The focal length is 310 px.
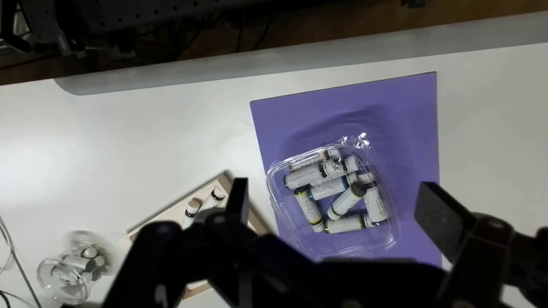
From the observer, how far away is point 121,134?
564mm

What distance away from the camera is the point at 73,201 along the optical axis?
650 mm

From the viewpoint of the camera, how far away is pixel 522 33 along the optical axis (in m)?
0.38

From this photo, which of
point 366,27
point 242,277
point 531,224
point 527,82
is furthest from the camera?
point 366,27

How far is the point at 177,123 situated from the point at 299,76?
0.22 meters

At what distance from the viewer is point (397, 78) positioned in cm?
43.2

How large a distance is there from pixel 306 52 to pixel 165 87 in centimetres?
23.6

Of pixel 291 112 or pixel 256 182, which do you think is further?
pixel 256 182

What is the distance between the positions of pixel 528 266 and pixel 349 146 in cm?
37.1

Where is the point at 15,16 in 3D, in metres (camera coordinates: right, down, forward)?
(-0.421, -0.224, 0.508)

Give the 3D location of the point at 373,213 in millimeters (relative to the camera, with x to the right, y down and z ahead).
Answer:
(146, 89, 477)

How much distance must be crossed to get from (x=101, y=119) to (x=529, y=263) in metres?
0.61

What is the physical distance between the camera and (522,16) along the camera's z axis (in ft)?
1.25

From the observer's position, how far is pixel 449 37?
0.40 m

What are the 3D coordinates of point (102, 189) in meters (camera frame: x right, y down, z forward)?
(-0.343, 0.068, 0.621)

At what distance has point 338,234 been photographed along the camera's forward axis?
21.22 inches

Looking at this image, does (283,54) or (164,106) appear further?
(164,106)

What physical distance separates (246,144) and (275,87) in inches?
4.22

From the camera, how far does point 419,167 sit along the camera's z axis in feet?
1.54

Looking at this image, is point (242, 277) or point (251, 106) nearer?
point (242, 277)

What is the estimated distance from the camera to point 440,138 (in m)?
0.45

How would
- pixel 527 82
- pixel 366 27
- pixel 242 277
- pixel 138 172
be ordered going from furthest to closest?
pixel 366 27 → pixel 138 172 → pixel 527 82 → pixel 242 277

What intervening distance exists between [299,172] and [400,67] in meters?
0.20
